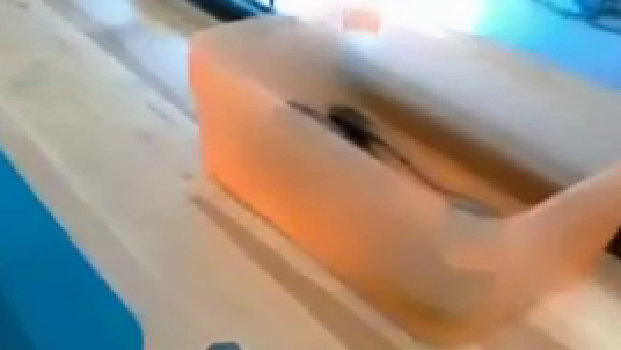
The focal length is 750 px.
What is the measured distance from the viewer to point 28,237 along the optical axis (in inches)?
10.01

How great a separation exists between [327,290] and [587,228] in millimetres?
104

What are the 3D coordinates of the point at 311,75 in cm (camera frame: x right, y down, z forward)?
(-0.1, -5.5, 43.1)

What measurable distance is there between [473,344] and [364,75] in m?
0.189

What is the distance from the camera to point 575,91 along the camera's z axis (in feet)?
1.184

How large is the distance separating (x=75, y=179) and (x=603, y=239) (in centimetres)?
24.6

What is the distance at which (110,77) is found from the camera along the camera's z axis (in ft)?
1.550

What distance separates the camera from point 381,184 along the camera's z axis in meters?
0.283

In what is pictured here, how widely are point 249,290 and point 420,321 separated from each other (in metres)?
0.071

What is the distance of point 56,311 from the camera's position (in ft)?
0.817

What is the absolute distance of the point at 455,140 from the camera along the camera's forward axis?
0.413 m

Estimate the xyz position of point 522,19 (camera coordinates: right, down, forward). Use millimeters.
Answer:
(787, -581, 3084)

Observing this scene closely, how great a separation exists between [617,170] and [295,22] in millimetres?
187

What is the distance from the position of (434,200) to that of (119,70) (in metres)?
0.281

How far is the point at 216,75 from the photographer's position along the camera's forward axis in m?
0.344

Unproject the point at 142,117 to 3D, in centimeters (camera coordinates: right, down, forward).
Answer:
(-9.9, -3.4, 43.3)

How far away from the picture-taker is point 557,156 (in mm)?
374

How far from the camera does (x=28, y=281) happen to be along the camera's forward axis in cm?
27.0
